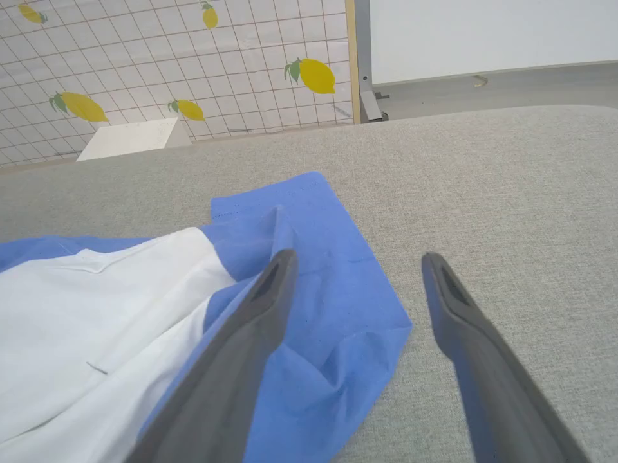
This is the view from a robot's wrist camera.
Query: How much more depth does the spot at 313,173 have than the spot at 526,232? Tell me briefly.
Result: 71 mm.
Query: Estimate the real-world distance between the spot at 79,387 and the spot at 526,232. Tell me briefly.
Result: Somewhere around 309 mm.
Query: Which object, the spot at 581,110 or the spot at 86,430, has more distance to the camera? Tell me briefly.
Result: That's the spot at 581,110.
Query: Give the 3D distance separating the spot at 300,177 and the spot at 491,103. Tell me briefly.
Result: Somewhere around 944 mm.
